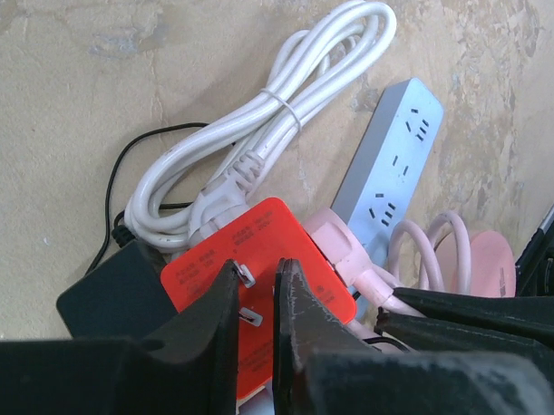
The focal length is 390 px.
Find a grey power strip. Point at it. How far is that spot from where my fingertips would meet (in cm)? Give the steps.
Where the fingertips would meet: pixel (266, 265), depth ≈ 14.8 cm
Grey power strip: pixel (370, 204), depth ≈ 25.6 cm
Ahead = object depth - fingertip depth = 25.6 - 14.8 = 10.8 cm
Right of the fingertips ≈ 6.2 cm
Down from the fingertips ≈ -2.2 cm
Distance = √(ahead² + right² + down²) = √(10.8² + 6.2² + (-2.2)²) = 12.6 cm
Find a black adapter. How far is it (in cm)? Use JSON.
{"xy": [113, 304], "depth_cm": 17.0}
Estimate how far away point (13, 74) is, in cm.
17.4
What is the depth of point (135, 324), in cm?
16.9
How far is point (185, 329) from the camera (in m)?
0.084
